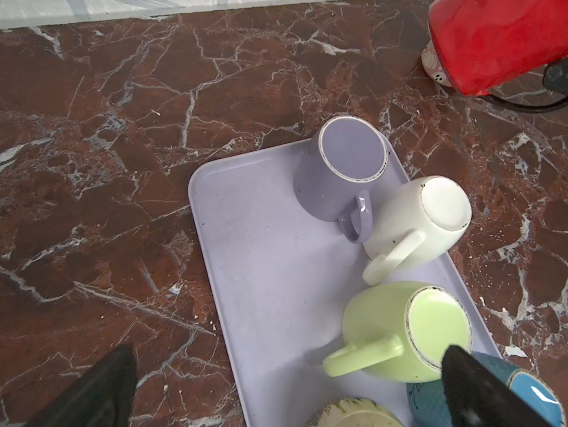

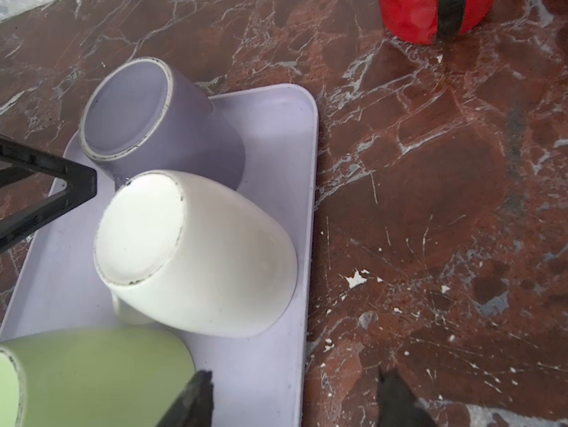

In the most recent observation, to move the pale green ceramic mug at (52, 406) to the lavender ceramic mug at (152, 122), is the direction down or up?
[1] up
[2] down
1
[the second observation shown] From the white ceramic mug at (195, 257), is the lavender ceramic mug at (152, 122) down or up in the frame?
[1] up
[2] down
1
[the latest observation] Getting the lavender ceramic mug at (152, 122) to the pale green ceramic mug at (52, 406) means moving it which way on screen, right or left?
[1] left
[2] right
1
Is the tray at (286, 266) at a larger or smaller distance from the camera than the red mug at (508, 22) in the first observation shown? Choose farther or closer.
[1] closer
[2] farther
2
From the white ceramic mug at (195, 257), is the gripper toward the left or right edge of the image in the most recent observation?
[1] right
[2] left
1
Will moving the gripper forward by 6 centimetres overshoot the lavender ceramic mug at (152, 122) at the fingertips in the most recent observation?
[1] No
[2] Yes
1
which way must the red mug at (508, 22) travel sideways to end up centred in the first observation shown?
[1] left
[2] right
1
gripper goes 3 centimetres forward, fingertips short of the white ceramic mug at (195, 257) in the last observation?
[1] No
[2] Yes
2
